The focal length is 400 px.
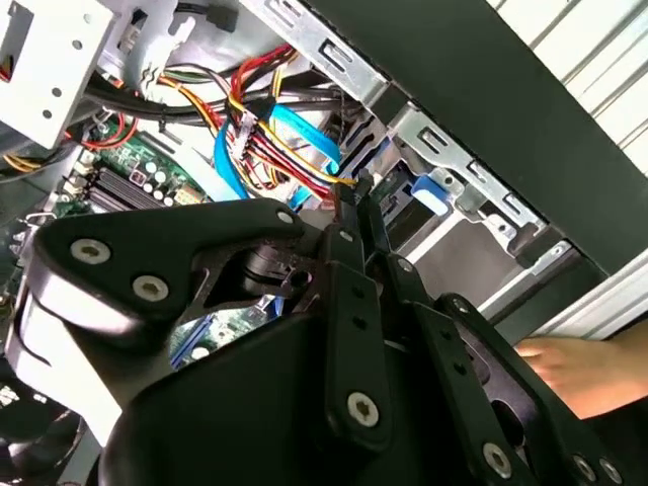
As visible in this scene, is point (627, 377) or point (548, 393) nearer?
point (548, 393)

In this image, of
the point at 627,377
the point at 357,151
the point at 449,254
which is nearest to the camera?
the point at 357,151

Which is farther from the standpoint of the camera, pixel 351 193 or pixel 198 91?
pixel 198 91

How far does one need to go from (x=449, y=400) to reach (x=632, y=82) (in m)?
0.344

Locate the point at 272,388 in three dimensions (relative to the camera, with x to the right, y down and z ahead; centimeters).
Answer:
(-0.9, 2.6, 7.0)

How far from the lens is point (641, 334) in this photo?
42.6cm

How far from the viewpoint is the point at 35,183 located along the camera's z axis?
0.328 m

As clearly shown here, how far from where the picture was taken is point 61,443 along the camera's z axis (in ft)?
1.064

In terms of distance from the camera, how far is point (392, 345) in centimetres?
9.6

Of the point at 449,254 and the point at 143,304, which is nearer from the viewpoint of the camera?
the point at 143,304

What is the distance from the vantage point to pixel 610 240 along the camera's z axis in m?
0.167

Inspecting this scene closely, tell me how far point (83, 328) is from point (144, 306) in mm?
12

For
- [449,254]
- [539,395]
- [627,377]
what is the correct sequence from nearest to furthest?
[539,395] → [449,254] → [627,377]

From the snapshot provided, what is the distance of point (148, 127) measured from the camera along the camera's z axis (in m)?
0.301

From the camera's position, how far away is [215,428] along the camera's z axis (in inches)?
2.31

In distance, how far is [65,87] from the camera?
14.5 centimetres

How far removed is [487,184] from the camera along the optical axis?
0.159m

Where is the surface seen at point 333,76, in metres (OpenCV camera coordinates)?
(0.004, -0.057, 0.139)

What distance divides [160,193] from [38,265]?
0.263m

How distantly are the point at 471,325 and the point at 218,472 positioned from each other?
8.2 cm

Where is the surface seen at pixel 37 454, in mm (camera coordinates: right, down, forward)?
(-223, 167, 311)

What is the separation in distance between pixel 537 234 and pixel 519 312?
1.52 inches

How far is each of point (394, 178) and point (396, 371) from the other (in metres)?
0.110
